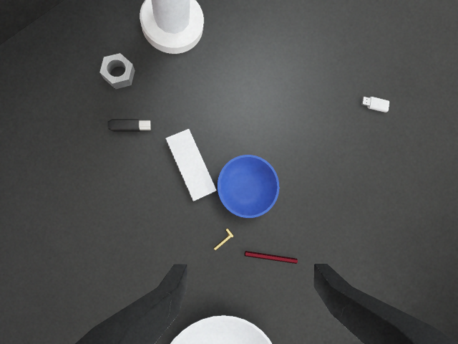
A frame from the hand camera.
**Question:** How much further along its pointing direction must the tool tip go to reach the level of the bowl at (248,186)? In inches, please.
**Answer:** 11.5 in

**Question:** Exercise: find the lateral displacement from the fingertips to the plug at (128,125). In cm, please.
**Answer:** 14.7 cm to the left

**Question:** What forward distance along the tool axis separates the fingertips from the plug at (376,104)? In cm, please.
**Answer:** 34.2 cm

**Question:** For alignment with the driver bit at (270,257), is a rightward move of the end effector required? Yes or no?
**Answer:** yes

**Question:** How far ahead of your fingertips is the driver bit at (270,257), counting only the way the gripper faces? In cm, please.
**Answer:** 27.8 cm

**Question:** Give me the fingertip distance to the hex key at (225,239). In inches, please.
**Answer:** 11.1 in

